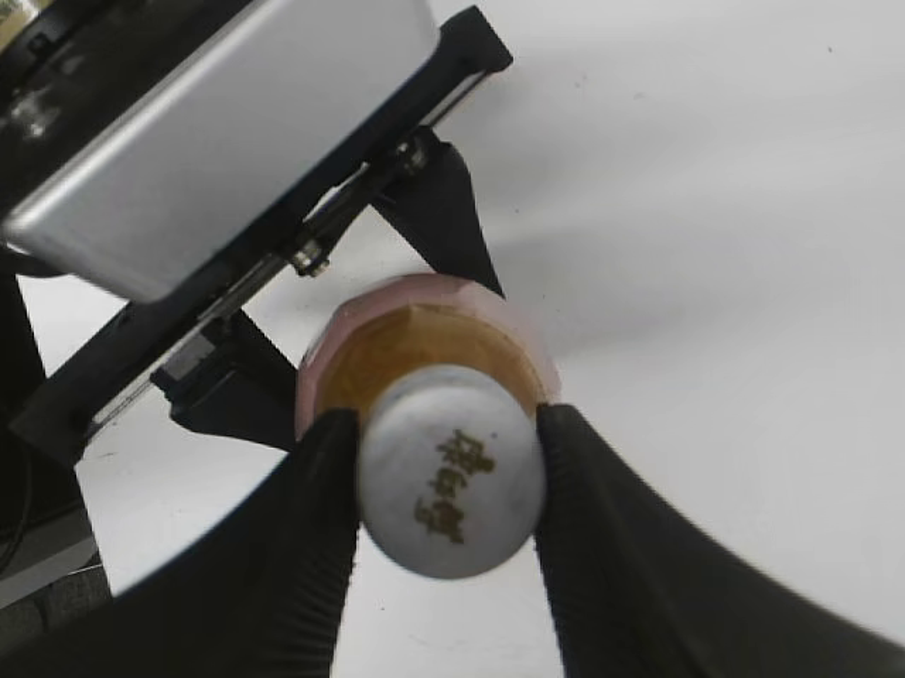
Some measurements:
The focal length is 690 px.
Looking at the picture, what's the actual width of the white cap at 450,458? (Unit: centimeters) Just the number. 2.9
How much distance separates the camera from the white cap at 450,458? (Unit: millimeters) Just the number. 105
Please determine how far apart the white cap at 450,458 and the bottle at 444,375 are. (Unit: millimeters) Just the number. 14
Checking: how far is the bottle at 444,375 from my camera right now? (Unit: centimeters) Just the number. 11.3
